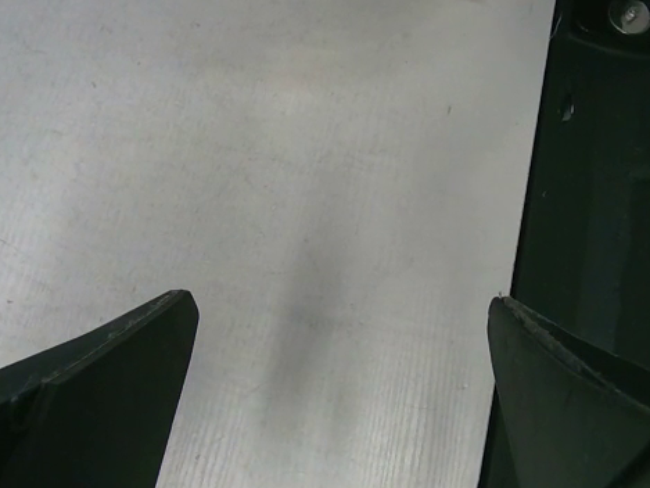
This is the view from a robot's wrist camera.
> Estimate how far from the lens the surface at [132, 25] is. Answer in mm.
342 mm
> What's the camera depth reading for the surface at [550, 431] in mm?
98 mm
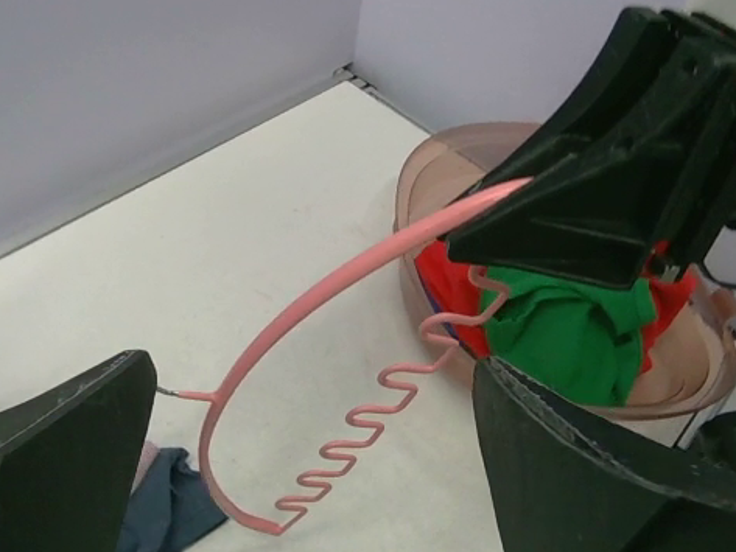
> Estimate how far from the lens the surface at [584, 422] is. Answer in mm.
99 mm
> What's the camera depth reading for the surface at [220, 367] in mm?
664 mm
